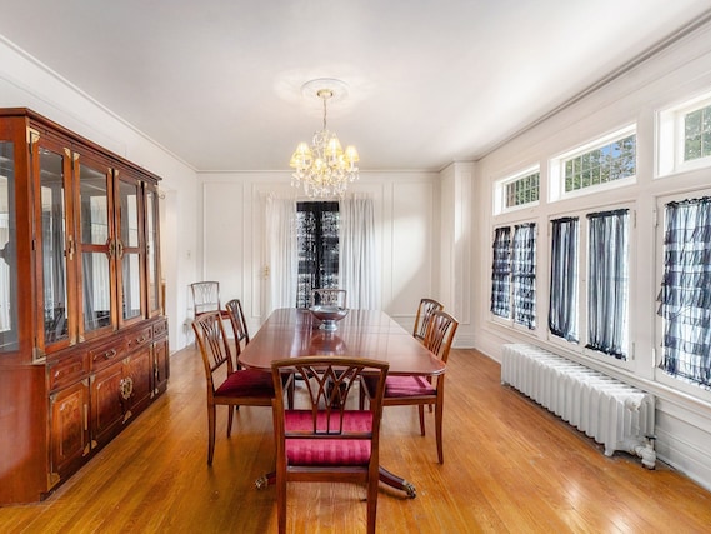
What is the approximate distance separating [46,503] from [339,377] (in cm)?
180

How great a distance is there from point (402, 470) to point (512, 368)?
1.83m

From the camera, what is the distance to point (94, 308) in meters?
2.28

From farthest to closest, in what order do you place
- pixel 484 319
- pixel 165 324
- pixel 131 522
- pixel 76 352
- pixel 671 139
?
pixel 484 319, pixel 165 324, pixel 671 139, pixel 76 352, pixel 131 522

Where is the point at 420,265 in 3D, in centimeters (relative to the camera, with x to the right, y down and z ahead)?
(102, -2, 555)

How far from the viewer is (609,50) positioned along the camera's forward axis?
235cm

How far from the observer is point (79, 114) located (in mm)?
2777

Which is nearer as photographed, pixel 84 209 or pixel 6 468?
pixel 6 468

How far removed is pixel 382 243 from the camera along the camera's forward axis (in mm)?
5491

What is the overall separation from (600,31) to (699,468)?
2.68 metres

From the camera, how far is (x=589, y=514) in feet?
6.15

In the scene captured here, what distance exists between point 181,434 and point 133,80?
271cm

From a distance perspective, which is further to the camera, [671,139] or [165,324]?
[165,324]

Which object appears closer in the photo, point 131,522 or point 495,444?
point 131,522

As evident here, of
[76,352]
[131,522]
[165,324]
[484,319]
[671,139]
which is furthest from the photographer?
[484,319]

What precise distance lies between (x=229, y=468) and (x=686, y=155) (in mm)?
3561

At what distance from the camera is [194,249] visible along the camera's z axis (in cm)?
520

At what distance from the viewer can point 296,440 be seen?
160cm

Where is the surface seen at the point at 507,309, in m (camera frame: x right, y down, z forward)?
(1.86, 0.52, 4.34)

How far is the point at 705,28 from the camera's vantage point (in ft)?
6.90

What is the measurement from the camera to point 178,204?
15.4 feet

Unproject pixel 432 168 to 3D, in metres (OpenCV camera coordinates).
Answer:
(1.18, -1.52, 5.37)

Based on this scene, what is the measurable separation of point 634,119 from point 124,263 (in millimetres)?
3958
